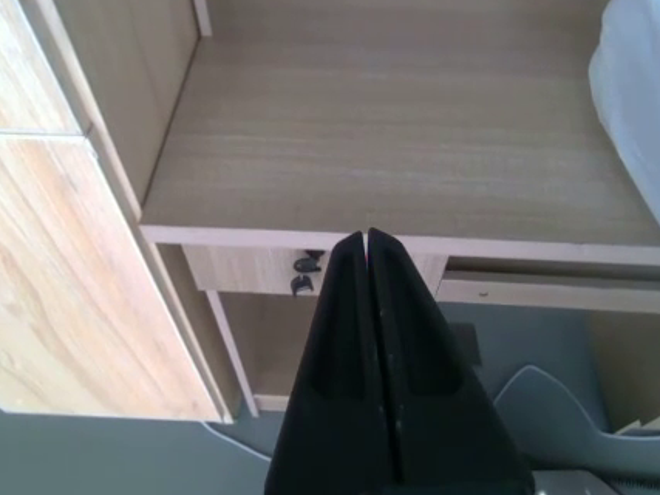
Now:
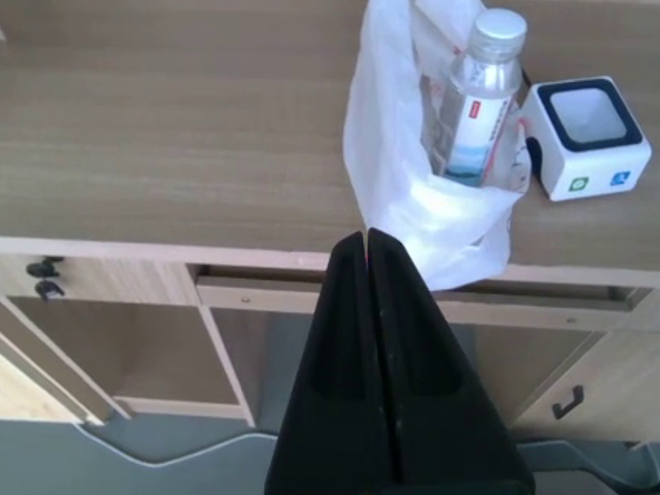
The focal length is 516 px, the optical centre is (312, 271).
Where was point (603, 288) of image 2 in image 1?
out of view
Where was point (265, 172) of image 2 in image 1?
[523, 167]
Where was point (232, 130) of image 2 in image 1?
[474, 126]
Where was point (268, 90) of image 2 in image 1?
[493, 86]
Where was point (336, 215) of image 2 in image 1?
[609, 209]
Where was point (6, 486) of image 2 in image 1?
[142, 485]
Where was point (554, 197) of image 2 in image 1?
out of view
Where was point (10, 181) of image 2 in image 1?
[274, 177]
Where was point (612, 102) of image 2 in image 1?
out of view
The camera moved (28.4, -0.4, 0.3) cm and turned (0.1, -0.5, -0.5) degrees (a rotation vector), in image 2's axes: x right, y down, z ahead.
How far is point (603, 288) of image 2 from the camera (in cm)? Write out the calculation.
Same point in image 1: out of view, so can't triangulate
Depth by eye ~ 59.0 cm
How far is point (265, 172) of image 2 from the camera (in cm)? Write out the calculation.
Same point in image 1: (523, 167)
Lens distortion: small
Corrected for the turn = (523, 167) rotated by (-0.1, 0.5, 0.5) degrees = (529, 169)
Shift in x = 529 - 265 = 264 px
Pixels from centre = 529 - 312 = 217 px
Depth = (focal length * move right - pixels from centre * move ahead) / shift = (516 * 28.4 - 217 * 0.3) / 264 = (14654.4 - 65.1) / 264 = 14589.3 / 264 = 55.3 cm
